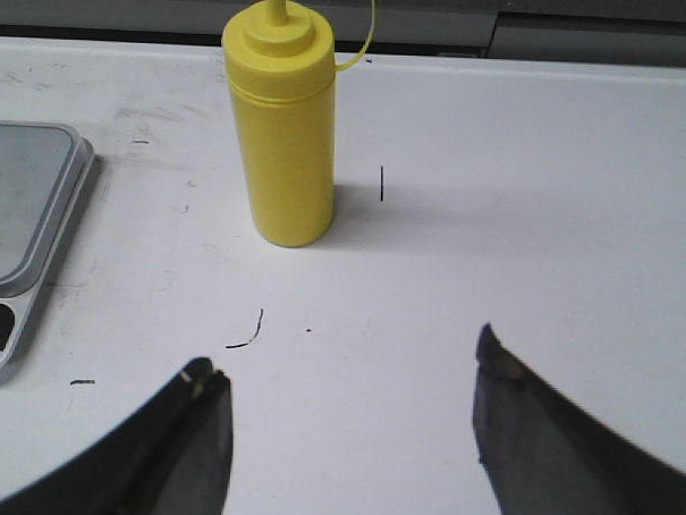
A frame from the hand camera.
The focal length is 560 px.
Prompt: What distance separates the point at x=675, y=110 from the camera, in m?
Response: Close to 0.513 meters.

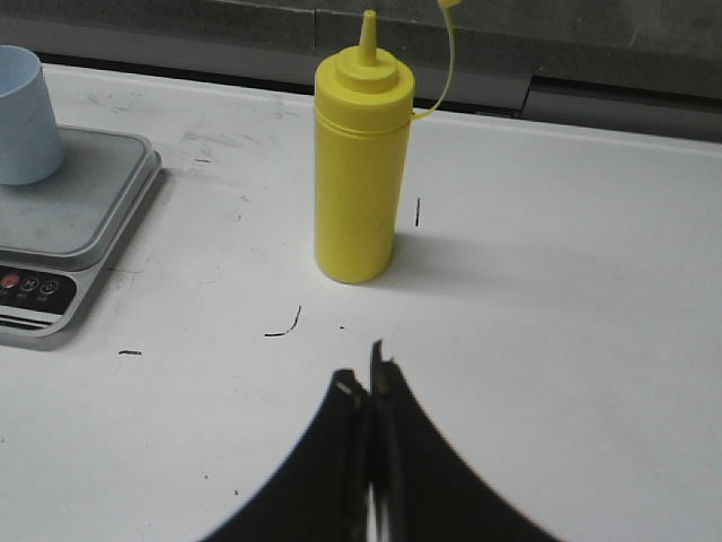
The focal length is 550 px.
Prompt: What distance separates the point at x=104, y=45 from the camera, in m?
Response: Close to 0.606 meters.

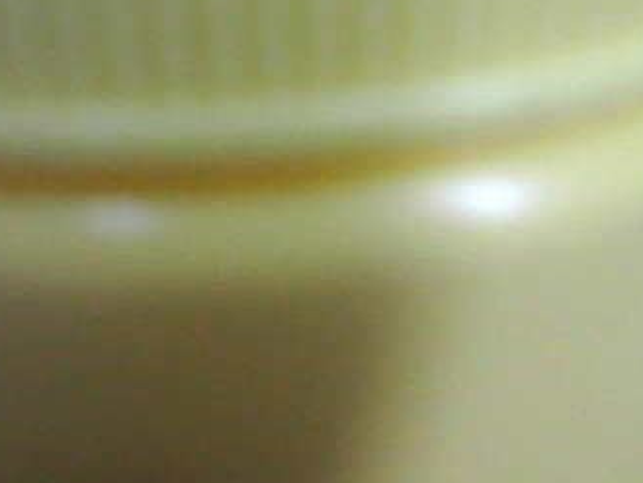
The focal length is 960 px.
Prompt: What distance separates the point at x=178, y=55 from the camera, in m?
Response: Close to 0.076 meters.

